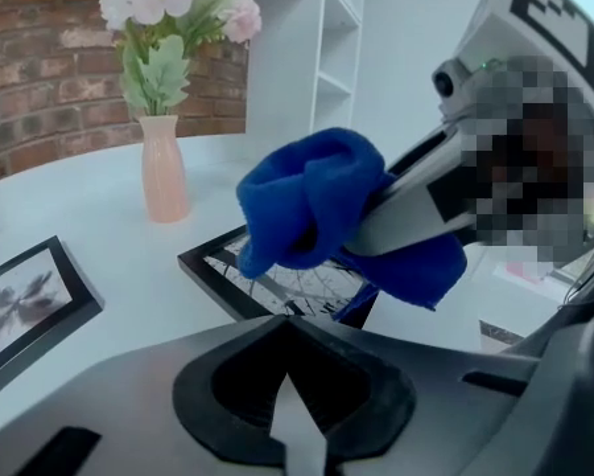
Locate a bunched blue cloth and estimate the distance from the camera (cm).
309,202, 7 cm

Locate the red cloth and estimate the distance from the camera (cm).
I can't find the red cloth in this picture.

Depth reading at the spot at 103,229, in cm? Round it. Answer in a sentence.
The camera sees the spot at 103,229 at a depth of 19 cm.

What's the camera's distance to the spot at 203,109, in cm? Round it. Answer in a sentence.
Looking through the camera, the spot at 203,109 is about 48 cm away.

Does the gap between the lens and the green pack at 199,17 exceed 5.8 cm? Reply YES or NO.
I can't answer that: there isn't a green pack in the photo.

